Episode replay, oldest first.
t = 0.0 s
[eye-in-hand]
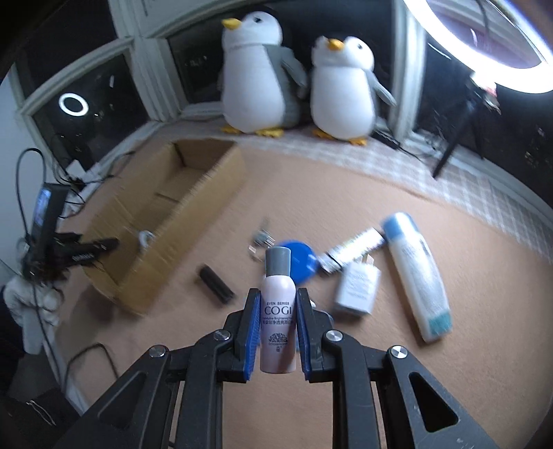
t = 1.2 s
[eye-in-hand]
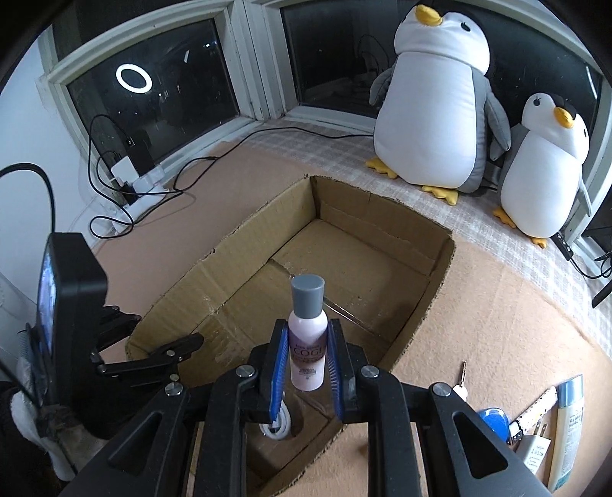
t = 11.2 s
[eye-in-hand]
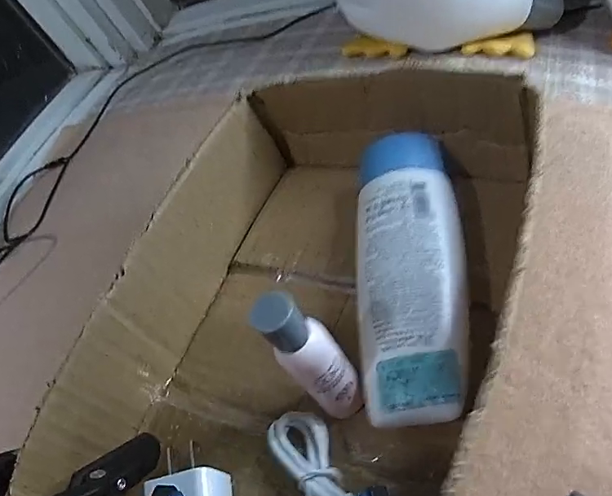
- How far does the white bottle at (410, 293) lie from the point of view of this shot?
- About 19.4 centimetres.
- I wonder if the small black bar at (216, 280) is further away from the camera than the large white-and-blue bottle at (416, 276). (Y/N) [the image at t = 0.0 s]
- Y.
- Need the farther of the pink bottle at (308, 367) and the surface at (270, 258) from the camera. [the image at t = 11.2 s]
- The surface at (270, 258).
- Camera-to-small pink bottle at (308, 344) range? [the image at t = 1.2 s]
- About 11.0 centimetres.
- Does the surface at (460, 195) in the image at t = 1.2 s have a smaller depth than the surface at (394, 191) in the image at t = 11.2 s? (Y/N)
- N.
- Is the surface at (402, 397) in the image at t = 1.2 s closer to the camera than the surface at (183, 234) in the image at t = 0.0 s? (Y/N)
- Y.
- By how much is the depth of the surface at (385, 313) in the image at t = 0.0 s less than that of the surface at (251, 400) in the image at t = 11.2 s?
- 3.6 centimetres.
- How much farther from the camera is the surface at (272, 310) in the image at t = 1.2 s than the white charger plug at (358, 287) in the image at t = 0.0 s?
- 3.7 centimetres.
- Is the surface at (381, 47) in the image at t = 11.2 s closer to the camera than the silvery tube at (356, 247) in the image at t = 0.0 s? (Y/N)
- N.
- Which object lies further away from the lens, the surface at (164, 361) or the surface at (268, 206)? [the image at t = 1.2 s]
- The surface at (268, 206).
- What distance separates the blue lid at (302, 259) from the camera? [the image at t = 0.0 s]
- About 22.1 centimetres.
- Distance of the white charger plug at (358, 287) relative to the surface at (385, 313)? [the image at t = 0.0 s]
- About 4.5 centimetres.
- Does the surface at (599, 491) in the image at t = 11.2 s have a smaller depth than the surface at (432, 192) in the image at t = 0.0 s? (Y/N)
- Y.
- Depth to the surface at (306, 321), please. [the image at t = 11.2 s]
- About 16.7 centimetres.
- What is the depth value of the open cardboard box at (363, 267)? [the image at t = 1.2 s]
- About 23.3 centimetres.
